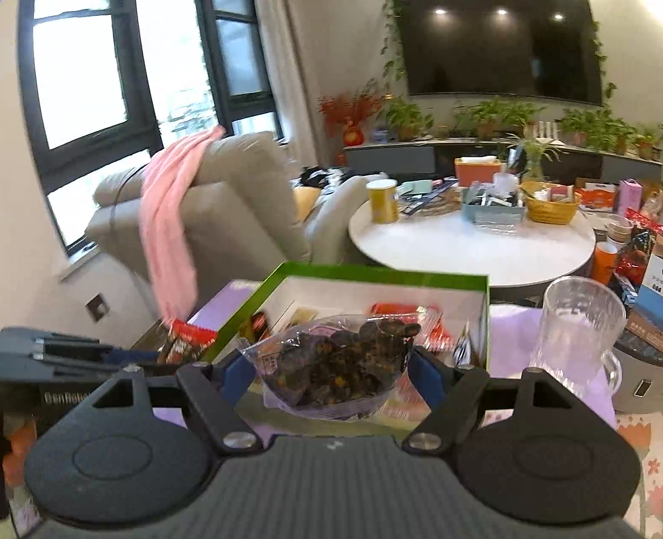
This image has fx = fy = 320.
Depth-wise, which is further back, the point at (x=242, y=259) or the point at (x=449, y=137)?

I think the point at (x=449, y=137).

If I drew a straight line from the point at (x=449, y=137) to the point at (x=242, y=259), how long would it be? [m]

Roughly 2.075 metres.

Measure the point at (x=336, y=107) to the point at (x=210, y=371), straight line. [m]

2.483 metres

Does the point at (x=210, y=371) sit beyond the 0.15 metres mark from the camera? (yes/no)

no

